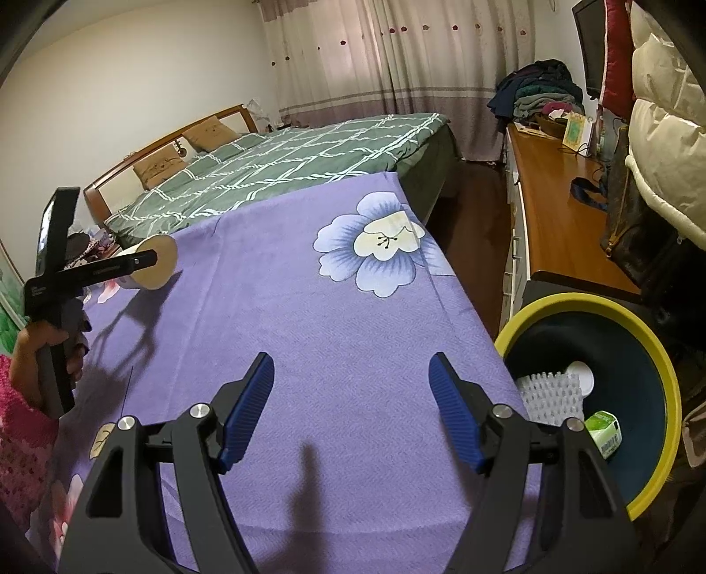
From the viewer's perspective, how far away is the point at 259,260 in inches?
10.47

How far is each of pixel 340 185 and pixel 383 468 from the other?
0.994 feet

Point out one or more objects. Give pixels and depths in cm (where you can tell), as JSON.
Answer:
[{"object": "yellow-rimmed bin", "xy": [574, 305], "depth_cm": 20.3}, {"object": "cloth", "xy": [309, 318], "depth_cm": 19.7}, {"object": "hanging padded jacket", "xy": [662, 133]}, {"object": "green-white carton", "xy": [605, 431]}, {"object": "wooden desk", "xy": [561, 221], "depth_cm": 49.3}]

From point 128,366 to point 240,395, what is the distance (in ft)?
0.724

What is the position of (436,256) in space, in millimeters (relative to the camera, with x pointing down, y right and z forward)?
(-26, 68, 206)

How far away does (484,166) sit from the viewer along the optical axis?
225.0cm

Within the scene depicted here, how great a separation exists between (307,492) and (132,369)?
0.211 m

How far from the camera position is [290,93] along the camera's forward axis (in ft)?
8.575

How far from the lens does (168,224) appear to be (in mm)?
1009

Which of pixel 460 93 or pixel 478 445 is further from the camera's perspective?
pixel 460 93

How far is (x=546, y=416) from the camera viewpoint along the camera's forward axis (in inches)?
8.05

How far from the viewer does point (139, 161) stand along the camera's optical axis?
1.576 metres

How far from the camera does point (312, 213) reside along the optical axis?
0.299 metres

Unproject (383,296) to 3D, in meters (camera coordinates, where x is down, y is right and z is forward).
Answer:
(0.005, 0.024, 0.194)

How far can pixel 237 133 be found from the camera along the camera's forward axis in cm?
221.8

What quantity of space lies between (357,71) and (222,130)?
1.528 m

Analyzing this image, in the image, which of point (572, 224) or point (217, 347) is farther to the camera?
point (572, 224)

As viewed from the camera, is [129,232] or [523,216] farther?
[129,232]
